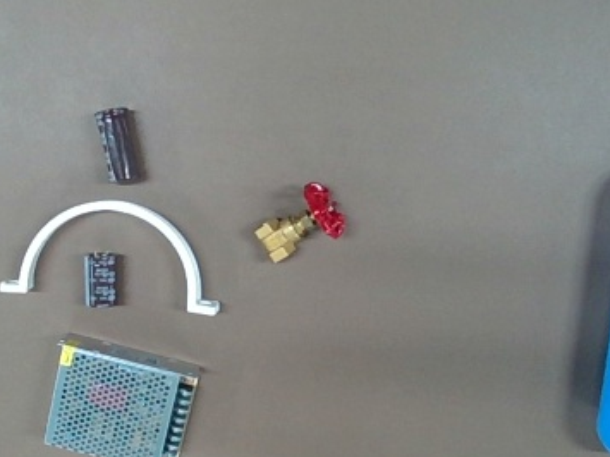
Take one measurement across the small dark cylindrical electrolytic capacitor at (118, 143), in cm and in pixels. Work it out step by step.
Real size ≈ 6.4 cm
Opposite edges: (112, 108), (126, 182)
Apparent size = √((126 - 112)² + (182 - 108)²) = 75 px
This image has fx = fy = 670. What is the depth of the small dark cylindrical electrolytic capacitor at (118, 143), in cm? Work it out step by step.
Depth = focal length · real size / apparent size = 670 · 6.4 / 75 = 57.2 cm
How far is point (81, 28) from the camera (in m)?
0.577
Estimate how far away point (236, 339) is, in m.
0.625
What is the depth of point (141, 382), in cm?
60.3
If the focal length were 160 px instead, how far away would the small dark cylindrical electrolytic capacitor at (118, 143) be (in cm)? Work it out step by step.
Depth = focal length · real size / apparent size = 160 · 6.4 / 75 = 13.7 cm
